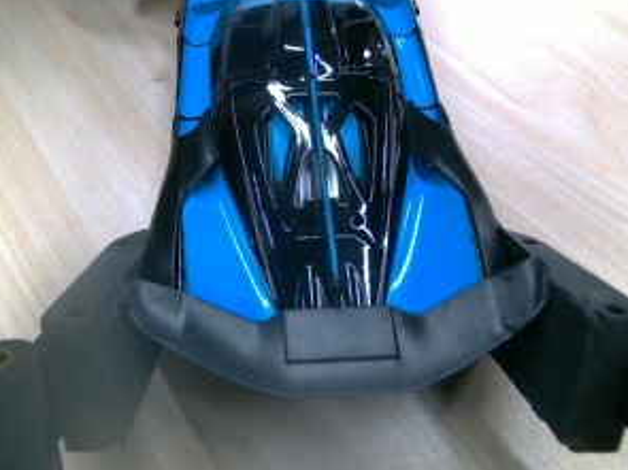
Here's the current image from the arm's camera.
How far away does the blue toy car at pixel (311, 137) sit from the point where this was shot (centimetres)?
Maybe 9.1cm.
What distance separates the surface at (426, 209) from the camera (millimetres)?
I'd say 79mm.
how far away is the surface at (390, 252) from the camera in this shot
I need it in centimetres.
About 7.4cm.
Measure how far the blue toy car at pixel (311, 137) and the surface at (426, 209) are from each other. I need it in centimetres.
Around 2.7cm.
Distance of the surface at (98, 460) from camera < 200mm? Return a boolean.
True
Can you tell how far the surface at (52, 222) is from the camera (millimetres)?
Roughly 115mm from the viewpoint.
